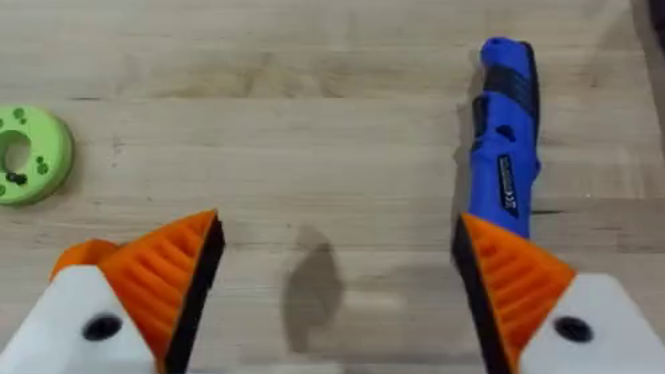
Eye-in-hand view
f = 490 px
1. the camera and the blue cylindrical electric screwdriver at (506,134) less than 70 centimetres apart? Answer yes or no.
yes
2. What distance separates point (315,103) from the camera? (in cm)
44.2 centimetres
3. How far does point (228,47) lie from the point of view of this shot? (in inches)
17.9 inches
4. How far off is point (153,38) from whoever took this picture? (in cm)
45.9 centimetres
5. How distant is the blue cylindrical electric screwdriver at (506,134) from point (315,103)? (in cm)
16.5 centimetres
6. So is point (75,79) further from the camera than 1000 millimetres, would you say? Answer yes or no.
no
